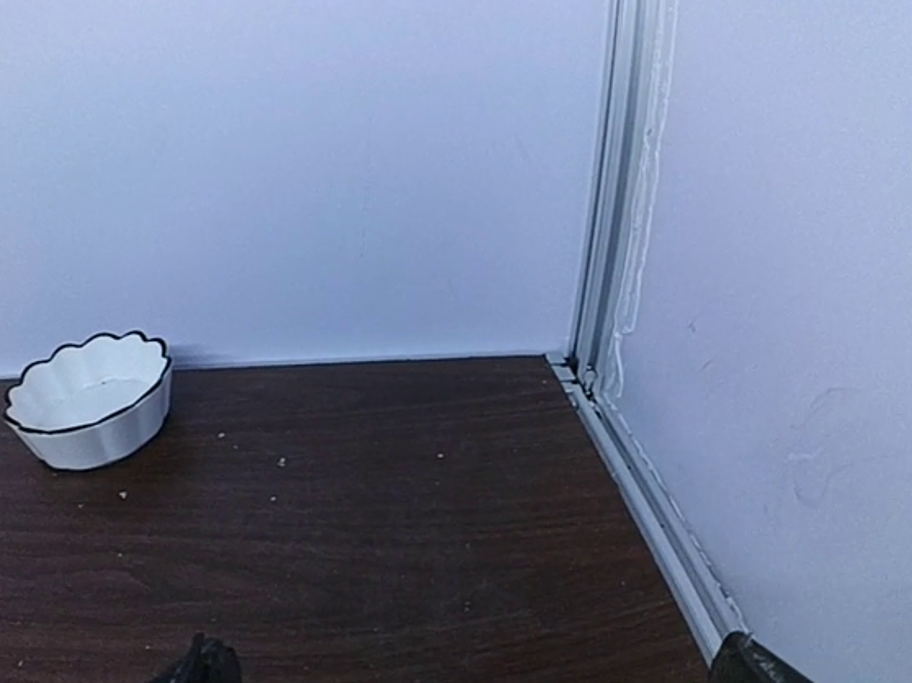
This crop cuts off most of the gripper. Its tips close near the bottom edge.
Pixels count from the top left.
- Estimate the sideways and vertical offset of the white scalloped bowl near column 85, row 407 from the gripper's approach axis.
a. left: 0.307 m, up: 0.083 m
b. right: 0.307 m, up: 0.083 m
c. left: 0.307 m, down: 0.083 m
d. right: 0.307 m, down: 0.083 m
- c. left: 0.307 m, down: 0.083 m
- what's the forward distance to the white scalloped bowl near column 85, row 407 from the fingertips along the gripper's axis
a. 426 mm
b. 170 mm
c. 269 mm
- c. 269 mm
